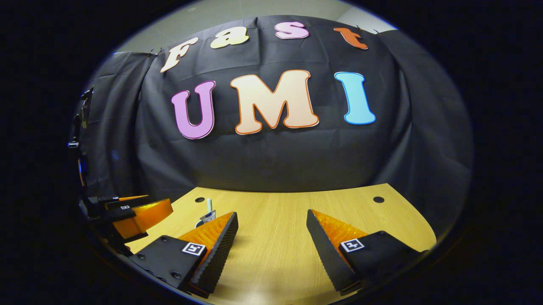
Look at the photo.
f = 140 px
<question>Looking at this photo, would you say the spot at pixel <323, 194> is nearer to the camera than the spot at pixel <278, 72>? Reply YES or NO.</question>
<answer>NO.</answer>
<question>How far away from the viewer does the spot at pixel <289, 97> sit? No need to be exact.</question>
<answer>54 cm.</answer>
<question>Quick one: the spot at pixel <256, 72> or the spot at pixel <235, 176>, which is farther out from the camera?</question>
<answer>The spot at pixel <235, 176>.</answer>
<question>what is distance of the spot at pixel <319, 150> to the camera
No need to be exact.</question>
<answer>58 cm.</answer>
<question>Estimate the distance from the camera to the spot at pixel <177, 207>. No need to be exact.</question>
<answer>49 cm.</answer>
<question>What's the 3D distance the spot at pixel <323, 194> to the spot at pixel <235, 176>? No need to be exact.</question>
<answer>45 cm.</answer>
